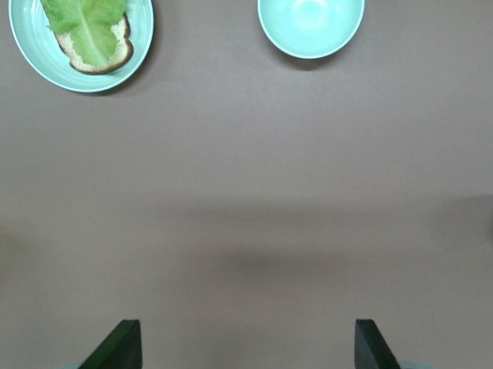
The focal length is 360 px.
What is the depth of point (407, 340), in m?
0.592
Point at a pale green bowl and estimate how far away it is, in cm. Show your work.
Pixel: (311, 1)
Edge pixels: (258, 10), (363, 10)
Span in the image = 363 - 258 = 105 px
Actual span: about 13.4 cm
Depth = focal length * actual span / span in the image = 360 * 13.4 / 105 = 45.9 cm
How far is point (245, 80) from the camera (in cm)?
52.7
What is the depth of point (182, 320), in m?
0.596
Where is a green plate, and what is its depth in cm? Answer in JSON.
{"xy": [37, 41], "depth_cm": 51.1}
